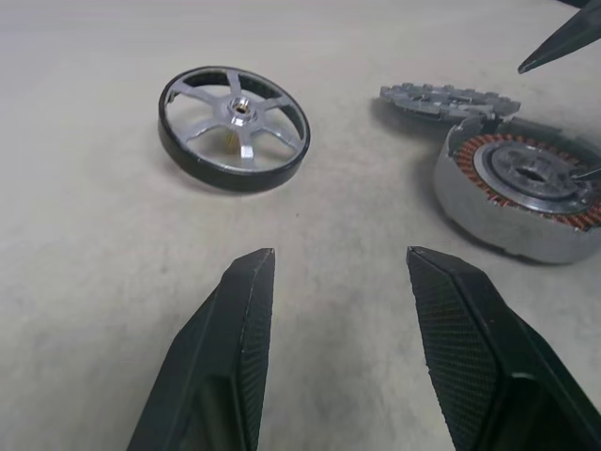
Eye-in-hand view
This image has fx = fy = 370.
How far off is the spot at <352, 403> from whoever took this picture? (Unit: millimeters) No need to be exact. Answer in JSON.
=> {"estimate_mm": 121}
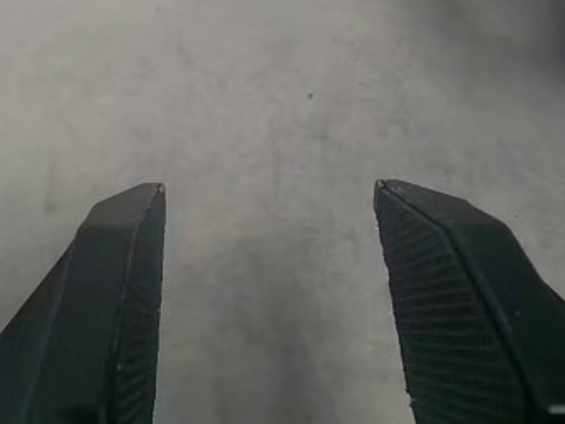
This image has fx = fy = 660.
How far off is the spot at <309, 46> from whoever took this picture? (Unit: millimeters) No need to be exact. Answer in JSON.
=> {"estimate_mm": 170}
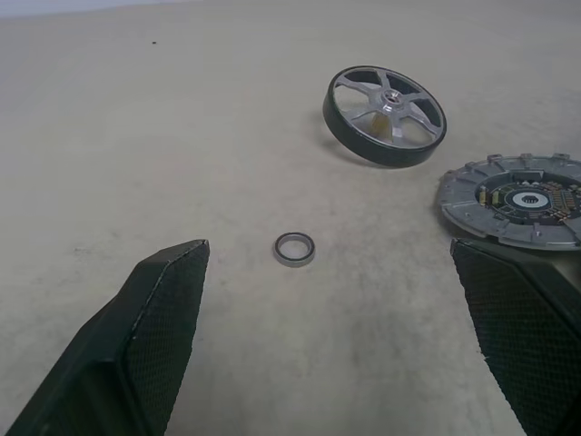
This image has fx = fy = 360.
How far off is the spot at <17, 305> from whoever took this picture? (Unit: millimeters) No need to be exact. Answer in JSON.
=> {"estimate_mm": 136}
